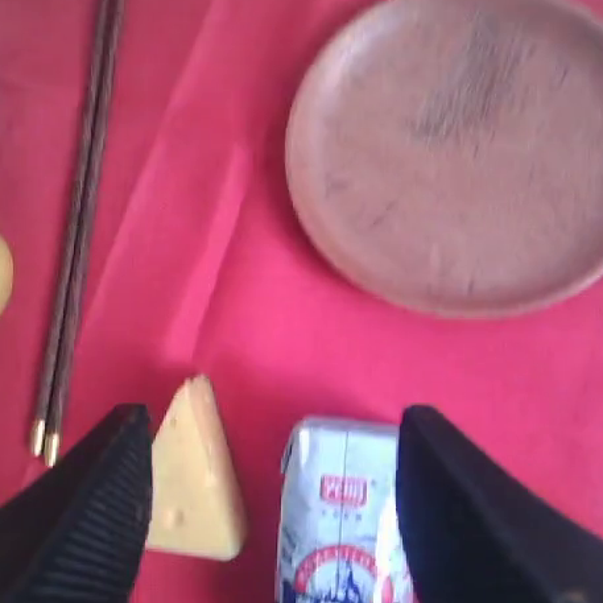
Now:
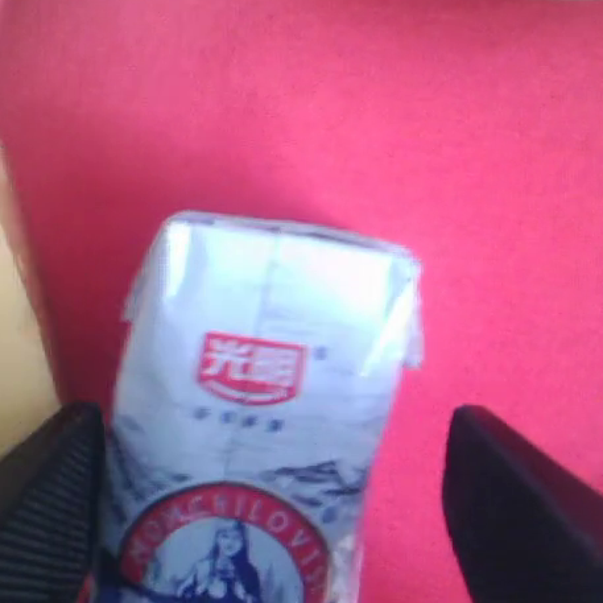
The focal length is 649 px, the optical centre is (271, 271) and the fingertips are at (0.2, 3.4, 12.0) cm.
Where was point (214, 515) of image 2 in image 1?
[336, 559]
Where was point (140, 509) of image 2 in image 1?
[301, 558]
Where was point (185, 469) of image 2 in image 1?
[320, 538]
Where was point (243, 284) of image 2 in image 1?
[335, 454]
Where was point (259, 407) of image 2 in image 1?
[349, 508]
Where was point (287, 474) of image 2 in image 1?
[366, 539]
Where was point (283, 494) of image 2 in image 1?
[365, 548]
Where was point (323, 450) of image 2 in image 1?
[380, 527]
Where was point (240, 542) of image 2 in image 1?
[349, 571]
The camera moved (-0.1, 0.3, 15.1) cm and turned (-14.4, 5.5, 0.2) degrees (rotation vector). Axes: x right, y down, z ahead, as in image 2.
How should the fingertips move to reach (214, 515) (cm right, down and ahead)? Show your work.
Same point in image 1: (336, 559)
Lens distortion: small
Corrected for the turn = (336, 559) rotated by (14.4, -5.5, -0.2) degrees = (271, 379)
Disparity in y = 379 − 515 = -136 px
Pixels from centre = 379 − 271 = 108 px
Depth = (focal length × move down − pixels from centre × move ahead) ÷ disparity = (649 × 0.3 − 108 × 15.1) ÷ (-136) = (194.7 − 1630.8) ÷ (-136) = -1436.1 ÷ (-136) = 10.6 cm
Right of the camera = (x − centre x) × depth ÷ focal length = (214 − 271) × 10.6 ÷ 649 = -0.9 cm
Down from the camera = (y − centre y) × depth ÷ focal length = (515 − 271) × 10.6 ÷ 649 = 4.0 cm
From the fingertips = (right, down, depth) − fingertips = (-0.9, 4.0, 10.6) − (0.2, 3.4, 12.0) = (-1.1, 0.6, -1.4) cm
Between the fingers? yes
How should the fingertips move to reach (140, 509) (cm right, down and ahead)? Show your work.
Same point in image 1: (301, 558)
Lens distortion: small
Corrected for the turn = (301, 558) rotated by (14.4, -5.5, -0.2) degrees = (239, 379)
Disparity in y = 379 − 509 = -130 px
Pixels from centre = 379 − 271 = 108 px
Depth = (focal length × move down − pixels from centre × move ahead) ÷ disparity = (649 × 0.3 − 108 × 15.1) ÷ (-130) = (194.7 − 1630.8) ÷ (-130) = -1436.1 ÷ (-130) = 11.0 cm
Right of the camera = (x − centre x) × depth ÷ focal length = (140 − 271) × 11.0 ÷ 649 = -2.2 cm
Down from the camera = (y − centre y) × depth ÷ focal length = (509 − 271) × 11.0 ÷ 649 = 4.0 cm
From the fingertips = (right, down, depth) − fingertips = (-2.2, 4.0, 11.0) − (0.2, 3.4, 12.0) = (-2.4, 0.6, -1.0) cm
Between the fingers? maybe
